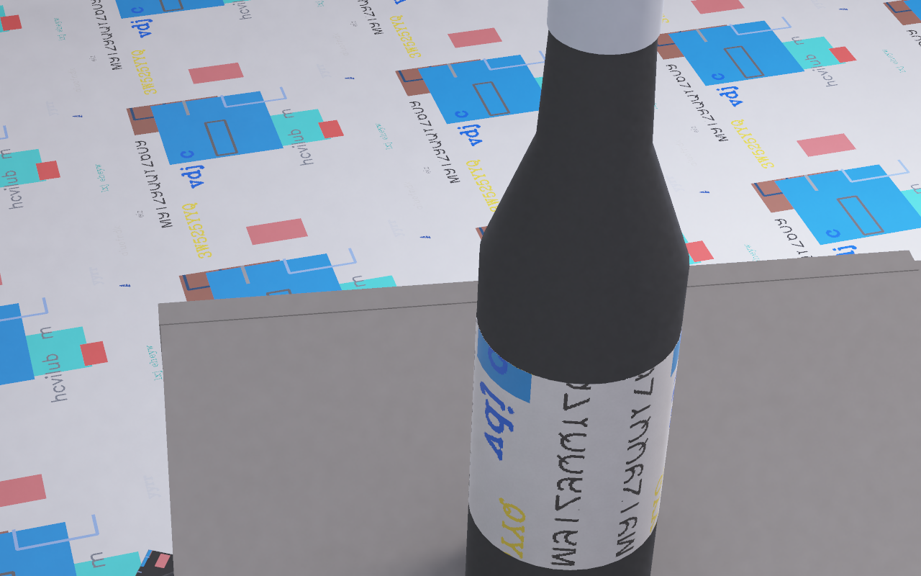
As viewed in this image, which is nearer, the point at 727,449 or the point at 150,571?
the point at 727,449

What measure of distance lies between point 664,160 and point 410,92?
0.256 metres

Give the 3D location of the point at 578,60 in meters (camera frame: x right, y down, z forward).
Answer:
(0.031, -0.059, 0.520)

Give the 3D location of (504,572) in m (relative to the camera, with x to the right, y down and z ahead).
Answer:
(0.013, 0.088, 0.624)

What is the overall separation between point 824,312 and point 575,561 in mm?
210

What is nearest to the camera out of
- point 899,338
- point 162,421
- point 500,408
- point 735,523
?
point 500,408

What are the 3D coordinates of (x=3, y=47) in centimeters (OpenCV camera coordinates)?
(-44.6, -23.5, 196.8)

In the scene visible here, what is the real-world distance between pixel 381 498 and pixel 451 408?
5.2 cm

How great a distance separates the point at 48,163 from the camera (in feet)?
5.968

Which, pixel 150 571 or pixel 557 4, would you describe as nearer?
pixel 557 4

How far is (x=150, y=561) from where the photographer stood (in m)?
1.390

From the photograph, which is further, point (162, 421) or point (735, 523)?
point (162, 421)

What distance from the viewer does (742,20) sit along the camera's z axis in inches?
80.61

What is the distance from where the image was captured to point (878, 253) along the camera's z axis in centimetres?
80.7

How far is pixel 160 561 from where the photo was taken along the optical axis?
1.391 metres

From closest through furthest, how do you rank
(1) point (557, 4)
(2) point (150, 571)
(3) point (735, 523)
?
(1) point (557, 4)
(3) point (735, 523)
(2) point (150, 571)

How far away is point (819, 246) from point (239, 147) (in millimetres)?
530

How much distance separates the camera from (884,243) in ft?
5.780

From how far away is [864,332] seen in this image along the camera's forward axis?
2.523ft

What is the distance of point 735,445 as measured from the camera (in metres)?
0.718

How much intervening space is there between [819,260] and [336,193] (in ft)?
3.370

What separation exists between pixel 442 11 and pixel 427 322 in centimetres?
131.2

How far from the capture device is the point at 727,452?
0.715m
